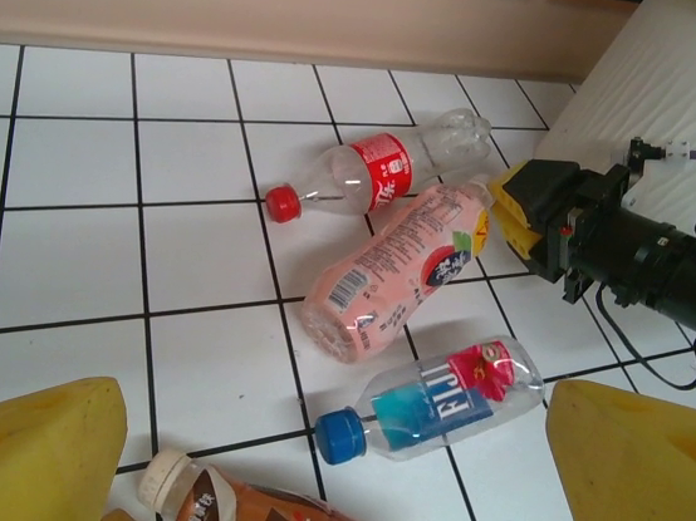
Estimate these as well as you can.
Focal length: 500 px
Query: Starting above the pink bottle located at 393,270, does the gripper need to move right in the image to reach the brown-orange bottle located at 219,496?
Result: no
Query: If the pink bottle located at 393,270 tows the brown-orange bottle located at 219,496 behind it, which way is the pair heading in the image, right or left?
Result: right
